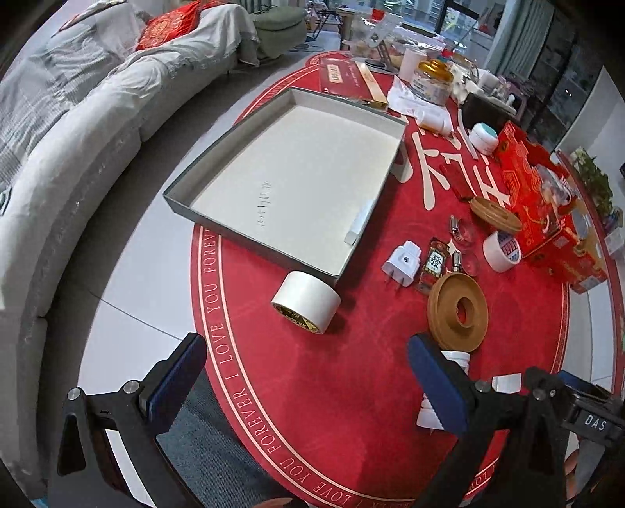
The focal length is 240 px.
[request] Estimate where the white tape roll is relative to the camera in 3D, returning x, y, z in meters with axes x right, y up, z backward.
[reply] (0.000, -0.024, -0.167)
